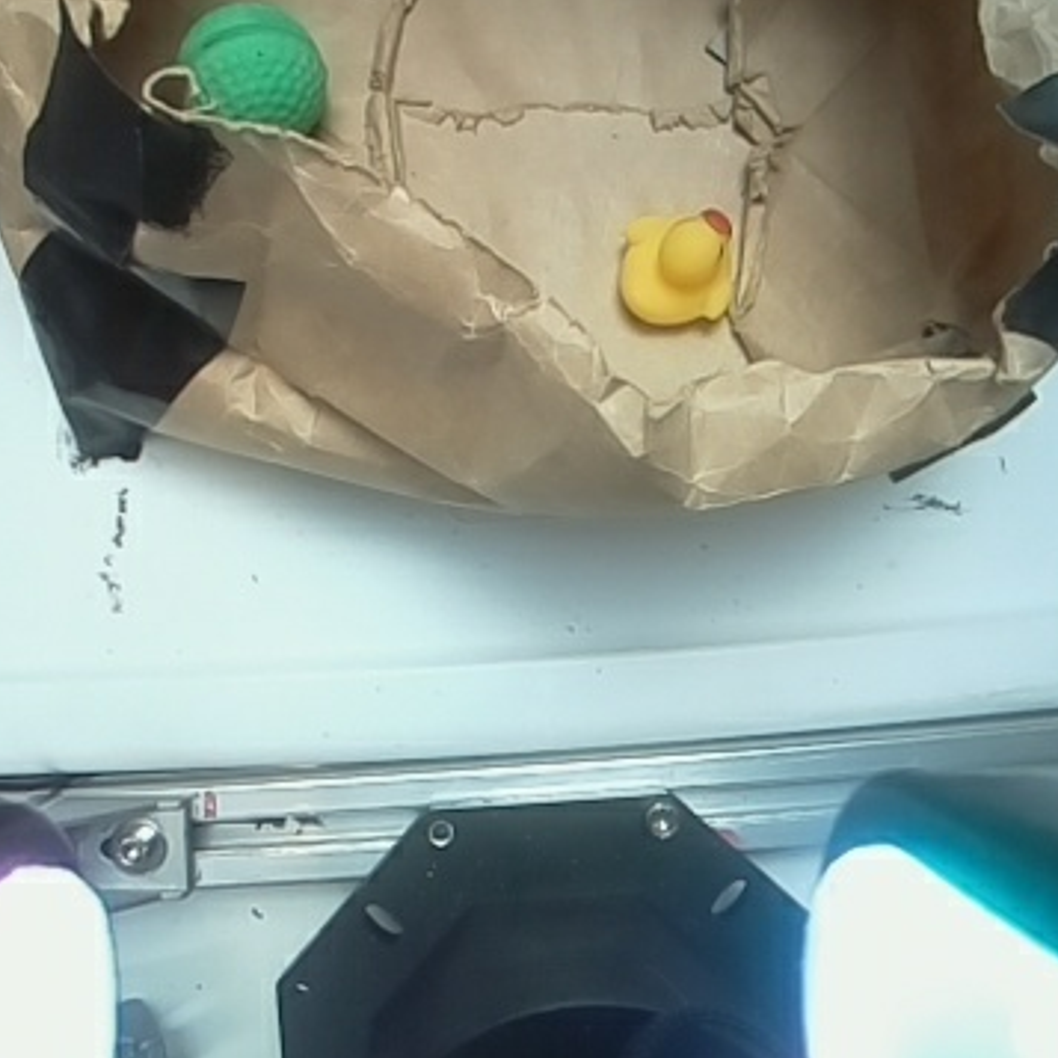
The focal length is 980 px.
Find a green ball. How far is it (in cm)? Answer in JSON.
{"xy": [253, 63], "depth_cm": 25.4}
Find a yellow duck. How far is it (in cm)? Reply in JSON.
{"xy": [677, 274], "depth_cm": 27.4}
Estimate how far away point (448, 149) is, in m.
0.29
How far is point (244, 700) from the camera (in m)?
0.29
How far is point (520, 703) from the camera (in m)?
0.28
